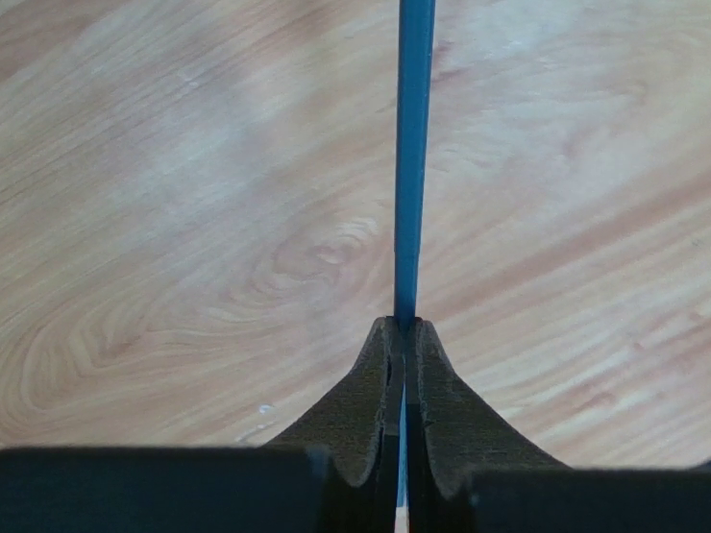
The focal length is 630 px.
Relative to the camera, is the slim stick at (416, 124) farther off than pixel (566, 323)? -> Nope.
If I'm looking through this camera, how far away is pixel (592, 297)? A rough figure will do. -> 22 cm.
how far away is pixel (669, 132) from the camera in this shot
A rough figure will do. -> 20 cm.
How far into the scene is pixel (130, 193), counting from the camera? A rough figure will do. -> 20 cm.
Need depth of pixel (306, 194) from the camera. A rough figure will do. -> 20 cm.
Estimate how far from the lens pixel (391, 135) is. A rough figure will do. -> 19 cm.
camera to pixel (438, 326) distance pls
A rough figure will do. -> 22 cm.
